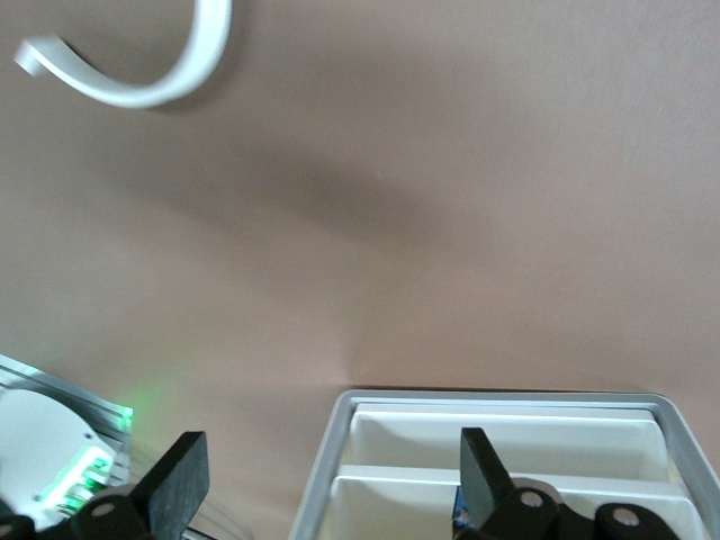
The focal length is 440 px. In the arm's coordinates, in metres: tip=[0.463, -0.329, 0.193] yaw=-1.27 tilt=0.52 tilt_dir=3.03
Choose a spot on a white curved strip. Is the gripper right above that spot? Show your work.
White curved strip: at (46, 53)
Spot straight below the gripper: (406, 221)
Offset right in the picture ≈ -0.254 m
Offset up in the picture ≈ 0.114 m
Picture right, in the arm's axes = (cos(yaw), sin(yaw)) = (cos(-1.27), sin(-1.27)) = (0.296, -0.955)
Picture up, in the arm's axes = (-sin(yaw), cos(yaw)) = (0.955, 0.296)
Move = offset right × picture right + offset up × picture up = -0.254 × (0.296, -0.955) + 0.114 × (0.955, 0.296) = (0.034, 0.276) m
New position = tip + move = (0.463, -0.329) + (0.034, 0.276) = (0.497, -0.053) m
Length of the move = √(0.034² + 0.276²) = 0.278 m
Lined up (within 0.02 m)? 0.278 ≥ 0.02, so no
